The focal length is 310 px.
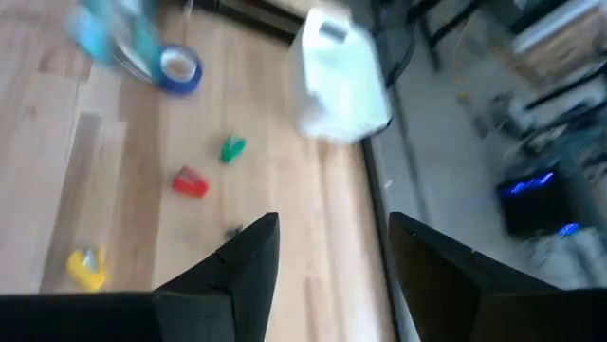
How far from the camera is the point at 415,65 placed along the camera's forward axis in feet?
8.677

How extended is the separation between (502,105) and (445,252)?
3968mm

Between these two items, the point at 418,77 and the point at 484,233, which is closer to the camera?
the point at 484,233

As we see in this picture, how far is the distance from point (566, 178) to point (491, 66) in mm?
2070

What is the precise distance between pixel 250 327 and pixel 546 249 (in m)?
3.167

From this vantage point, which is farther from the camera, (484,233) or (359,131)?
(484,233)

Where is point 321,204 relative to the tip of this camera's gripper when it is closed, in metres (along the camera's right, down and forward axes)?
(0.009, 0.032, 0.348)

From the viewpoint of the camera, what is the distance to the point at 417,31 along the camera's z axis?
2941 millimetres

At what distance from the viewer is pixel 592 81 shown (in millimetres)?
2920

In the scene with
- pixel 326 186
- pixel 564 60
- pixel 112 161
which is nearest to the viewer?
pixel 112 161

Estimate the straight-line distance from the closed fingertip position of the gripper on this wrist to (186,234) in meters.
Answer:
0.277

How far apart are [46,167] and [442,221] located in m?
2.080

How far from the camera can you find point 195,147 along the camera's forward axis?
1.258ft

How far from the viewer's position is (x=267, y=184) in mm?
420

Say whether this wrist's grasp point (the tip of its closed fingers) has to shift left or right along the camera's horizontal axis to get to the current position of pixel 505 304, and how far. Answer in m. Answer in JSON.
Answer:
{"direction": "right", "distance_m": 0.023}

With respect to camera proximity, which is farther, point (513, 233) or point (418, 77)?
point (418, 77)

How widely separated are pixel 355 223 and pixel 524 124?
3.398m

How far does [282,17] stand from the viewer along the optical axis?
55.5cm

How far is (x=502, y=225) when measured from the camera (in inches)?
94.07

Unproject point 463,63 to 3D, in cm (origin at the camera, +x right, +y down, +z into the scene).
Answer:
(165.1, -115.1, 325.1)

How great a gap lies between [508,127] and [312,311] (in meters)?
3.421

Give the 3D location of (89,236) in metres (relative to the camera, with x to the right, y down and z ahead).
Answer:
(-0.210, 0.062, 0.290)

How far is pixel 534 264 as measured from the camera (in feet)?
7.931

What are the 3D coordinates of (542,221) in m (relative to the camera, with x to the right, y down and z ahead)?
(1.697, 0.368, 2.197)

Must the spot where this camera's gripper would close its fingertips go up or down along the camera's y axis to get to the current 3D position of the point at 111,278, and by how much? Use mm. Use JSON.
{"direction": "down", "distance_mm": 83}

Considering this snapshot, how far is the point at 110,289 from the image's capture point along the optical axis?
11.15 inches

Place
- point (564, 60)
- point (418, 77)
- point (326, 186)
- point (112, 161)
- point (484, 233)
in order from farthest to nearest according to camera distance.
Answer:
point (564, 60)
point (418, 77)
point (484, 233)
point (326, 186)
point (112, 161)
